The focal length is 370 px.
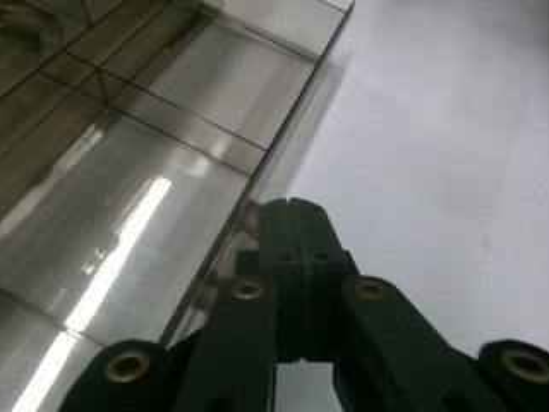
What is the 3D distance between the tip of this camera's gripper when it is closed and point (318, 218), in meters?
0.025

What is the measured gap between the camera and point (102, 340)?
101 mm

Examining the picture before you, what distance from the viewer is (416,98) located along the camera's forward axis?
180 millimetres

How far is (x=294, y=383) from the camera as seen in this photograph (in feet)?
0.322

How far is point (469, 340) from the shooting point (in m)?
0.125

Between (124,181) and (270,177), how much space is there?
2.06 inches

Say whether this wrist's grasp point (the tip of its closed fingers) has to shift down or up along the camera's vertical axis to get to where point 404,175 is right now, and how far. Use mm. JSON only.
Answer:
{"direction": "up", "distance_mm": 20}

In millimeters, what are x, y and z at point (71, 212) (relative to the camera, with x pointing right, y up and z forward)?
(-66, -2, 117)

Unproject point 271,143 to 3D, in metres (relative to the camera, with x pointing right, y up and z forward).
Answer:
(-0.001, 0.025, 0.147)

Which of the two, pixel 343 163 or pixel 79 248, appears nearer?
pixel 79 248

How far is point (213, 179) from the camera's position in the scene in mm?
135

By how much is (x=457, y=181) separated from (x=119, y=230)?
0.134m

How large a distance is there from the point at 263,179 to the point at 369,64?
9.1 cm

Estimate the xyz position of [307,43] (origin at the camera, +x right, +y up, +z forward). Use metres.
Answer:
(0.016, 0.080, 0.184)

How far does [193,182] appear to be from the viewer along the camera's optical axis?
13.2cm

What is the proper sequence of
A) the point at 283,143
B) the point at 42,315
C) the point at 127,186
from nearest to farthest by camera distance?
the point at 42,315 → the point at 127,186 → the point at 283,143

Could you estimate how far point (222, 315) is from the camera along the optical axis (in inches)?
2.39

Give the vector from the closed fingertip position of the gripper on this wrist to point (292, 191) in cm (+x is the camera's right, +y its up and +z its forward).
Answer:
(0.4, 1.3, 2.6)

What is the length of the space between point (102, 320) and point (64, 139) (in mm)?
68

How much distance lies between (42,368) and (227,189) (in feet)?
0.253

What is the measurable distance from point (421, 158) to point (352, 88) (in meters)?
0.045

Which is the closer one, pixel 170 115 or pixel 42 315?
pixel 42 315

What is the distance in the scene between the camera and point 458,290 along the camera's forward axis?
0.438 feet

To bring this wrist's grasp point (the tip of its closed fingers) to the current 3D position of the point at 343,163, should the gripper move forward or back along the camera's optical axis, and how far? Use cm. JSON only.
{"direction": "forward", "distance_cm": 3.7}

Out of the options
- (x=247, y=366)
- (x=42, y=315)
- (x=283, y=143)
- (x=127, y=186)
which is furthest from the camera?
(x=283, y=143)

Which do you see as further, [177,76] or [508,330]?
[177,76]

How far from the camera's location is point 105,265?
112 millimetres
